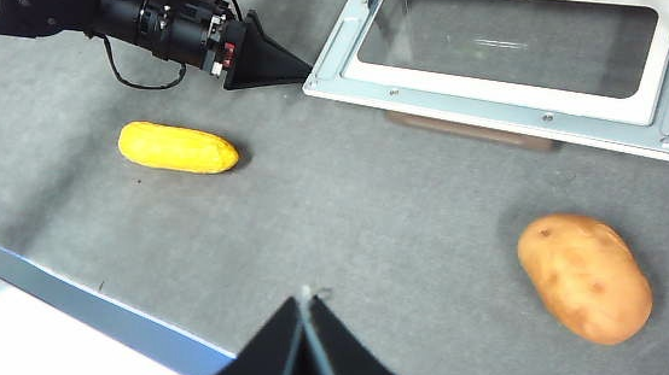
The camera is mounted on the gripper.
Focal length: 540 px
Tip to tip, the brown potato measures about nine centimetres.
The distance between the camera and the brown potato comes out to thirty-four centimetres.
